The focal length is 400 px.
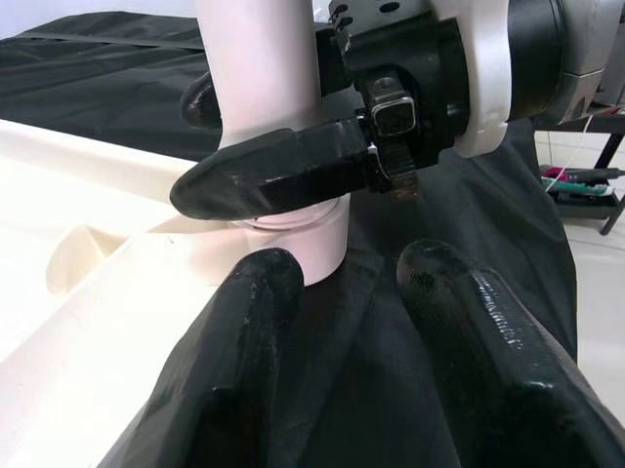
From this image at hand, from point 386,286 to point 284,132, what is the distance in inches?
3.79

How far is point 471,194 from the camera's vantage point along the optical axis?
0.222 meters

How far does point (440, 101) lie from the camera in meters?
0.112

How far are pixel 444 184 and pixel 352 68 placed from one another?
0.134 metres

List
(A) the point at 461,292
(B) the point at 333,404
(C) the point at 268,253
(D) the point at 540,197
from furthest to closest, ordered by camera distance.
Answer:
(D) the point at 540,197 > (B) the point at 333,404 > (C) the point at 268,253 > (A) the point at 461,292

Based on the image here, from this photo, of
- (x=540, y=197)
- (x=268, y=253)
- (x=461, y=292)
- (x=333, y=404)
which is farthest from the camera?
(x=540, y=197)

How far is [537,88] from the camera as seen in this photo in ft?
0.364

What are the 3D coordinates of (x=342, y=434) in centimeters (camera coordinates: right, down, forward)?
(0.9, 6.9, 13.6)

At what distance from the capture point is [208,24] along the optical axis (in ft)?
0.381

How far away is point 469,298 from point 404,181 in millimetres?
51

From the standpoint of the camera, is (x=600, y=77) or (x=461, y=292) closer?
(x=461, y=292)

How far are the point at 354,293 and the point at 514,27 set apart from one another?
0.116 meters

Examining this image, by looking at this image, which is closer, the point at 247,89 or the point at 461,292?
the point at 461,292

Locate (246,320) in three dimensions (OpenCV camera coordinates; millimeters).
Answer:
(-12, 14, 66)

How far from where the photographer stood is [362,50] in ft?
0.356

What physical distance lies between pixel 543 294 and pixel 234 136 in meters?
0.152

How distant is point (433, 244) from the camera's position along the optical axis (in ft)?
0.312

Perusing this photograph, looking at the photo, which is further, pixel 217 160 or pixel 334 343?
pixel 334 343

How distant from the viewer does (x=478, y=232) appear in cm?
20.2

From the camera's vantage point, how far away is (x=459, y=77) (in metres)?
0.108

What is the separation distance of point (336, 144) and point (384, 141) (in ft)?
0.045

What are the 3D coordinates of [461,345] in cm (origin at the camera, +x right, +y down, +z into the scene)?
(2.4, 1.8, 6.5)

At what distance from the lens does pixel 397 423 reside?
0.449 ft
